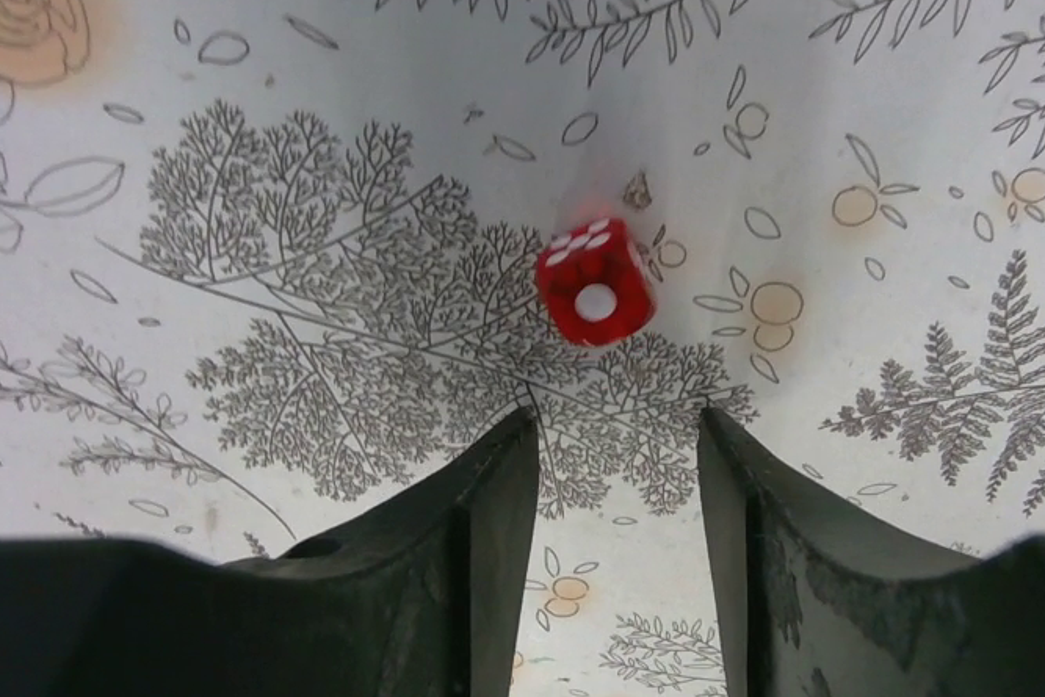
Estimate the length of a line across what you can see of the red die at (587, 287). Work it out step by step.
True span ≈ 1.8 cm
Opposite edges: (543, 304), (642, 267)
Span in pixels = √((642 - 543)² + (304 - 267)²) = 106 px
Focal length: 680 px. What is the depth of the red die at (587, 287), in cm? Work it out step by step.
Distance = focal length · true span / span in pixels = 680 · 1.8 / 106 = 11.5 cm
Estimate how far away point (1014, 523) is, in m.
0.174
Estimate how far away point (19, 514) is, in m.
0.160
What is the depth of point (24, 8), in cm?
10.6
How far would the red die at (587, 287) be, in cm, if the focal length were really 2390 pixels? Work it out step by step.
Distance = focal length · true span / span in pixels = 2390 · 1.8 / 106 = 40.6 cm
